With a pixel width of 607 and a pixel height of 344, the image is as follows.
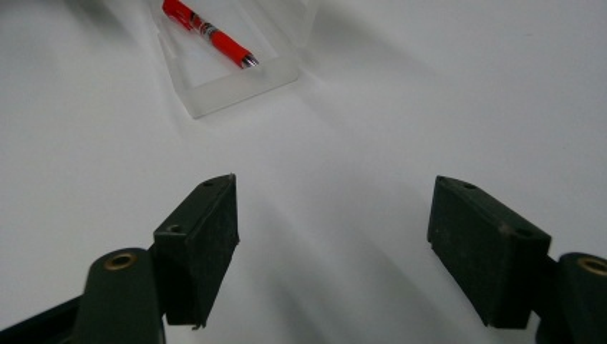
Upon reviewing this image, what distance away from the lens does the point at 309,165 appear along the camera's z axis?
0.151 metres

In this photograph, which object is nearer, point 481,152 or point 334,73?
point 481,152

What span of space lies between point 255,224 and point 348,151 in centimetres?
5.7

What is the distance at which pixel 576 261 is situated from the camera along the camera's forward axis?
61 millimetres

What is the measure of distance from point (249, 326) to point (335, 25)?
0.197 metres

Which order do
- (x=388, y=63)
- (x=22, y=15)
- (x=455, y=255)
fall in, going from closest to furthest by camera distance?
(x=455, y=255), (x=388, y=63), (x=22, y=15)

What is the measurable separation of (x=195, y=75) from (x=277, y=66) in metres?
0.060

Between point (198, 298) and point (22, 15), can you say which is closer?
point (198, 298)

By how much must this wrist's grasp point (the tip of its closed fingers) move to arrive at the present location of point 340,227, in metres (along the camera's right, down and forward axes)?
(0.007, 0.017, 0.019)

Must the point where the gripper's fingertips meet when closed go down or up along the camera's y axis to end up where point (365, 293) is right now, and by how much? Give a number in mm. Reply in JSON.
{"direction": "down", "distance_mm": 38}

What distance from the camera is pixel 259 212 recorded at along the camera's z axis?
13.9 cm

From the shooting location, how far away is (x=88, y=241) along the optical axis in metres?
0.141

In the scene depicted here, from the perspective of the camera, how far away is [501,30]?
195 mm

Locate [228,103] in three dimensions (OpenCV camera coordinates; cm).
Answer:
(-4.4, -4.0, 18.3)

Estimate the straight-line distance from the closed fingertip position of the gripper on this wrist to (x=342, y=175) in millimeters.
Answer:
35

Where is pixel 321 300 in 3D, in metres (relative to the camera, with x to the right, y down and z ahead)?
(0.007, 0.048, 0.115)

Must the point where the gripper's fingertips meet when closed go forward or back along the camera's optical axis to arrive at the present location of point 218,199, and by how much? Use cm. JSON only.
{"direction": "back", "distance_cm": 3.3}

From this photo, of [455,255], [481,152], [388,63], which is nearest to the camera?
[455,255]

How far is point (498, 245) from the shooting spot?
0.218 ft

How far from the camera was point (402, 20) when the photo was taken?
0.213m

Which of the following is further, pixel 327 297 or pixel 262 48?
pixel 262 48

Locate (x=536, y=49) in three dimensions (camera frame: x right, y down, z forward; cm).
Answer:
(13.7, -7.2, 18.2)

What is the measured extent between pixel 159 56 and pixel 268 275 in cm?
18.5

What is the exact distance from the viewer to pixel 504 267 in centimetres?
6.5

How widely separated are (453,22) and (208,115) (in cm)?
17.1

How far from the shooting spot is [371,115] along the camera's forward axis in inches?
6.51

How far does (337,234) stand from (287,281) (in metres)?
0.028
